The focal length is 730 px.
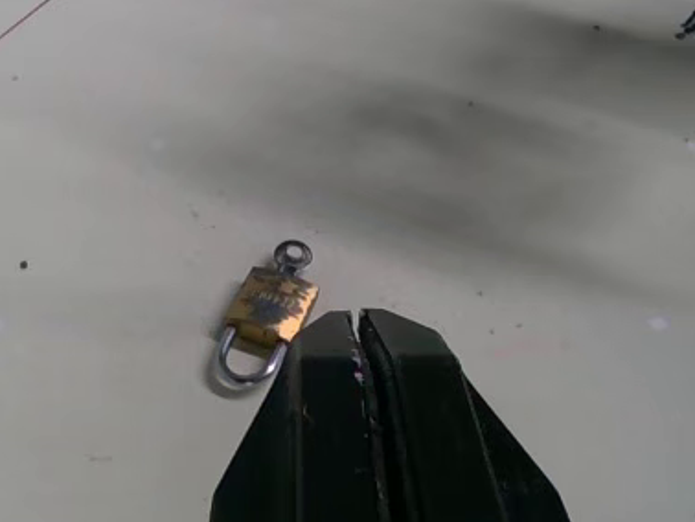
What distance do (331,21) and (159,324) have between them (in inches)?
6.93

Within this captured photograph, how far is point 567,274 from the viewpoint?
9.70 inches

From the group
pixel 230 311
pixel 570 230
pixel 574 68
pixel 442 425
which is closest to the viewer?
pixel 442 425

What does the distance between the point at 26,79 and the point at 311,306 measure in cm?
16.2

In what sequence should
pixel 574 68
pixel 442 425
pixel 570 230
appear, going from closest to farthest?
pixel 442 425, pixel 570 230, pixel 574 68

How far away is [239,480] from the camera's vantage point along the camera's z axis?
0.214 ft

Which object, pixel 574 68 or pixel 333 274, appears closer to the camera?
pixel 333 274

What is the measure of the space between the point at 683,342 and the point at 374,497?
20.0 cm

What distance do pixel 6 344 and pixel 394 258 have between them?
12.5 cm

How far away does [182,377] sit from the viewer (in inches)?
8.13

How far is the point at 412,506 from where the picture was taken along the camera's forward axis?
0.204 feet

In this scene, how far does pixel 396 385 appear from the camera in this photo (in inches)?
2.88

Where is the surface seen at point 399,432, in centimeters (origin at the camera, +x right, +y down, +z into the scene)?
(0.5, 1.6, 6.8)

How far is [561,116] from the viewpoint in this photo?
297 millimetres

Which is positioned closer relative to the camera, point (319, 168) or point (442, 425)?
point (442, 425)

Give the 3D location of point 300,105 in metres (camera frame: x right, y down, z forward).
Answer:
(-0.019, -0.062, 0.289)

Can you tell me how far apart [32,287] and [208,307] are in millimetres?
57

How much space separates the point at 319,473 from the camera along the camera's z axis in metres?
0.064

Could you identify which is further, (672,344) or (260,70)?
(260,70)

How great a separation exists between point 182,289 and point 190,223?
29mm

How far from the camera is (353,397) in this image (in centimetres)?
7.2

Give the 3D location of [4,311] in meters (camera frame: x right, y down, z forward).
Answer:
(-0.106, 0.016, 0.216)

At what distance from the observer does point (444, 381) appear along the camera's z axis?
7.4 cm
